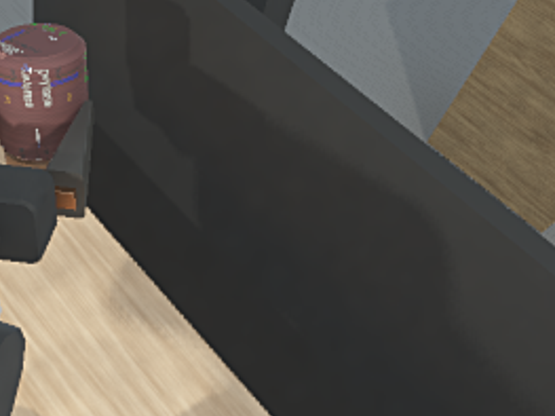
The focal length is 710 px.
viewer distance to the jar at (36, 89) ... 0.456 meters
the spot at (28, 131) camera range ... 0.475 meters
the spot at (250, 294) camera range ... 0.731 meters
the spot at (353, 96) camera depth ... 0.531 meters
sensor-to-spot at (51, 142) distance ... 0.484 meters
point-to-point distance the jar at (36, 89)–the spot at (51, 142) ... 0.043 meters
